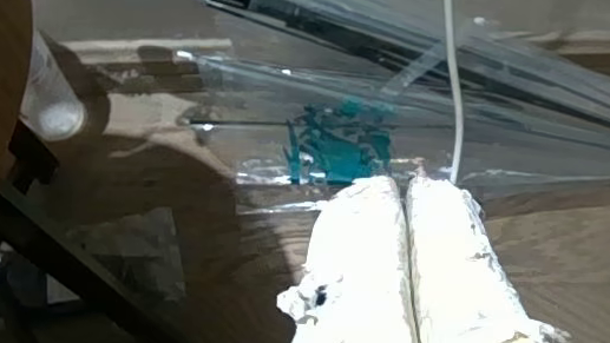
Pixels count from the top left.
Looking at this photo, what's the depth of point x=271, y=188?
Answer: 77.5cm.
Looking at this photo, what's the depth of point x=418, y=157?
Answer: 73.7cm.
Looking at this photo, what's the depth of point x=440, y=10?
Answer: 70.1cm.
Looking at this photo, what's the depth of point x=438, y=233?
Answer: 10.1cm.
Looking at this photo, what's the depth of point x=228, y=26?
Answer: 72.2cm.
